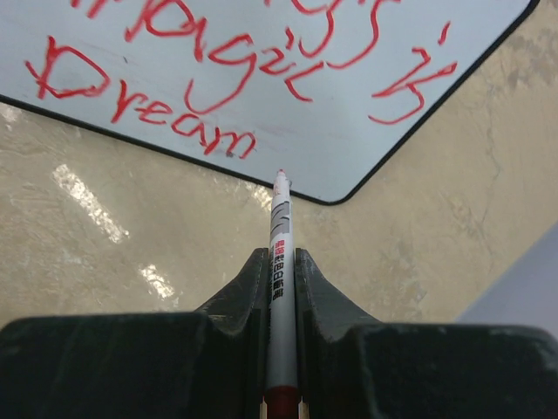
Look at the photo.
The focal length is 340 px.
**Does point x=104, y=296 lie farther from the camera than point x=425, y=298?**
no

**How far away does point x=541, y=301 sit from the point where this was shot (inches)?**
15.1 inches

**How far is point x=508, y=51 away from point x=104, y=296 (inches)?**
17.9 inches

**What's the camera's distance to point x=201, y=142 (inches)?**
10.4 inches

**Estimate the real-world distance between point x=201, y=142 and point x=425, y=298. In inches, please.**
11.1 inches

